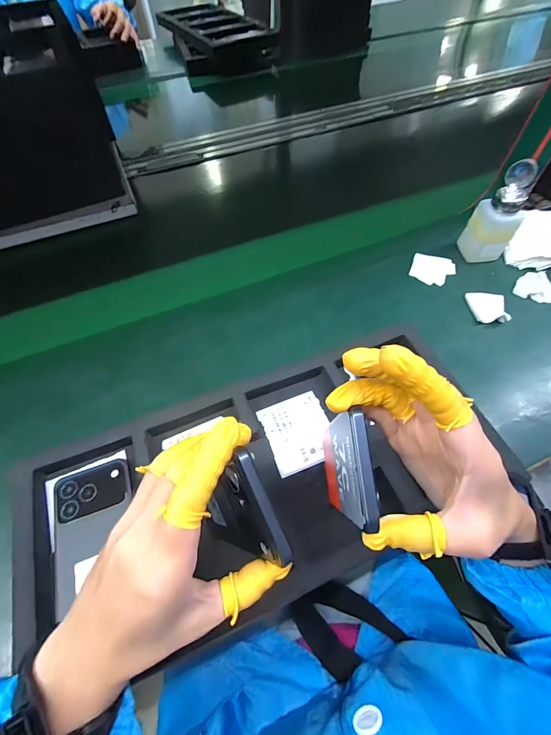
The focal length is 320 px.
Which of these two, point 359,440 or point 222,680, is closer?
point 359,440

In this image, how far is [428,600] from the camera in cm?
42.2

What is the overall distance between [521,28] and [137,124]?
7.397 ft

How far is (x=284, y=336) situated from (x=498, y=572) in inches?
13.16

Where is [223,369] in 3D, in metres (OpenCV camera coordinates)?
(-0.072, 0.002, 0.450)

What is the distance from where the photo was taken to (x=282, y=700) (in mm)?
333

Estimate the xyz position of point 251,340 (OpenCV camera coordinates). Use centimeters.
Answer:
(-3.5, -3.9, 46.5)

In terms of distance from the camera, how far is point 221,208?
4.028 feet

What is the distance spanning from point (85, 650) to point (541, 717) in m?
0.273

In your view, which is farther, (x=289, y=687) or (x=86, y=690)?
(x=289, y=687)

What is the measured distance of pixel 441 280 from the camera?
49.8cm

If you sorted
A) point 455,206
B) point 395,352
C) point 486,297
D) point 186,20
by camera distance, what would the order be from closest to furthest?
point 395,352 < point 486,297 < point 455,206 < point 186,20

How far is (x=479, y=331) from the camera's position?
1.490 ft

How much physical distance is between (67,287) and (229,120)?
1.956 meters

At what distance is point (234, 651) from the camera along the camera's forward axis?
1.289ft

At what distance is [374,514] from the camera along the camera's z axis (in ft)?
0.602

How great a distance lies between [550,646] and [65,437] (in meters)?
0.487

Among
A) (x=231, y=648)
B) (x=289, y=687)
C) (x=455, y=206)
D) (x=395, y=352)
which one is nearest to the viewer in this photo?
(x=395, y=352)

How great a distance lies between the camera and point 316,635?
0.382 meters

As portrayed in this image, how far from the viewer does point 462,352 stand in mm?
418

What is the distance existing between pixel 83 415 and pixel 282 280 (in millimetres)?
320

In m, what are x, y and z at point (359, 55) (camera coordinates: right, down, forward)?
(0.266, -0.987, 1.022)
